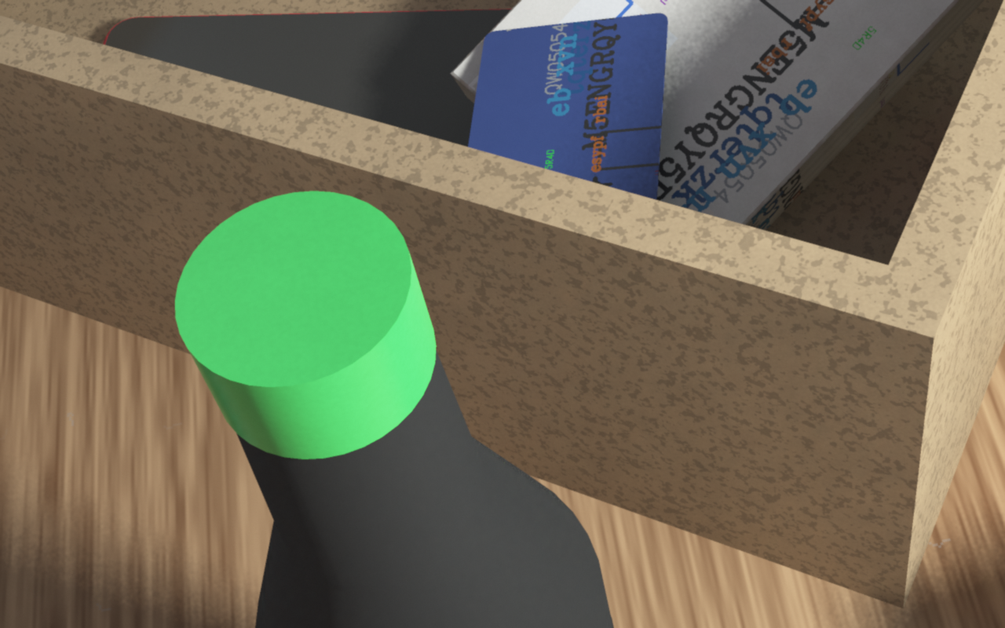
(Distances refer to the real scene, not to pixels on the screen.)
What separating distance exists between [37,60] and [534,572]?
211mm

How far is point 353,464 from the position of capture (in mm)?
215

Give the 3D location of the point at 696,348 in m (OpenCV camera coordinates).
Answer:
(0.042, 0.008, 0.362)

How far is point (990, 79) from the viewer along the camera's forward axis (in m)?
0.354

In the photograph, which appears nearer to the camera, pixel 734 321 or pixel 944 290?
pixel 944 290

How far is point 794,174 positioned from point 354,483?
0.266 meters

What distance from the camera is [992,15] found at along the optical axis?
1.710ft

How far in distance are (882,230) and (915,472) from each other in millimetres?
133

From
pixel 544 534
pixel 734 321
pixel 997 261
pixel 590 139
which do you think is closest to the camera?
pixel 544 534

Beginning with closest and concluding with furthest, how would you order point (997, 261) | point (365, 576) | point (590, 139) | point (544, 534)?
point (365, 576) → point (544, 534) → point (997, 261) → point (590, 139)

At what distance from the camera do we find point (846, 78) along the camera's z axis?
0.458 metres

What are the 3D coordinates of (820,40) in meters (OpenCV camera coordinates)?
(0.088, -0.076, 0.463)

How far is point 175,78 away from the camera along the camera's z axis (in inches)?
15.35

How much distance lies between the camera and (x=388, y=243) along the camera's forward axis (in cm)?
20.8

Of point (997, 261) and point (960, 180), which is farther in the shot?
point (997, 261)

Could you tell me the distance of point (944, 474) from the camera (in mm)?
413

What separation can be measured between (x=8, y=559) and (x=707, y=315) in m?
0.223

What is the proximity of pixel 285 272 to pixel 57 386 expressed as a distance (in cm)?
30.6

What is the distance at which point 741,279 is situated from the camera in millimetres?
333

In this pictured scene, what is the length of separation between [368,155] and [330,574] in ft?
0.484

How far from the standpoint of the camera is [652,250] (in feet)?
1.118

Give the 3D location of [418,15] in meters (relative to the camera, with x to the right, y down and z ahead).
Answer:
(-0.028, -0.098, 0.547)

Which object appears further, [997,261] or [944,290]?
[997,261]
